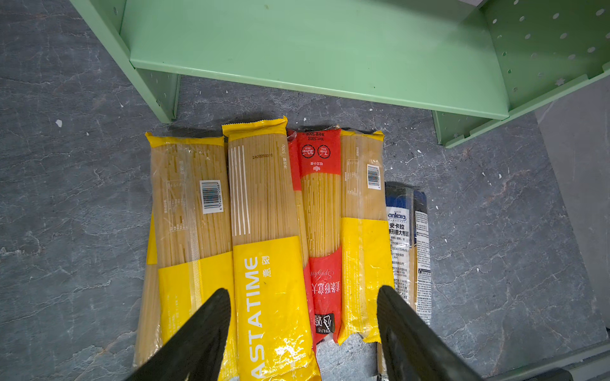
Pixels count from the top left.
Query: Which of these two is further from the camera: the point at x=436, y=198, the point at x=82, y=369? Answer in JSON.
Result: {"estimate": "point at x=436, y=198"}
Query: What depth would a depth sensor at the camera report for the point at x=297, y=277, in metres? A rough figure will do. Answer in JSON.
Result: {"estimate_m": 0.25}
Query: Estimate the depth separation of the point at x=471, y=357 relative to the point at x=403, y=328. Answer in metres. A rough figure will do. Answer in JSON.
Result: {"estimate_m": 0.27}
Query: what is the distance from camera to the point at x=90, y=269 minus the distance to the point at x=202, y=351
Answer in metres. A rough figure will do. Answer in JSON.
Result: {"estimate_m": 0.18}
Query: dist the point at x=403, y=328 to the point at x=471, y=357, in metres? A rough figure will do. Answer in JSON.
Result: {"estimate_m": 0.42}
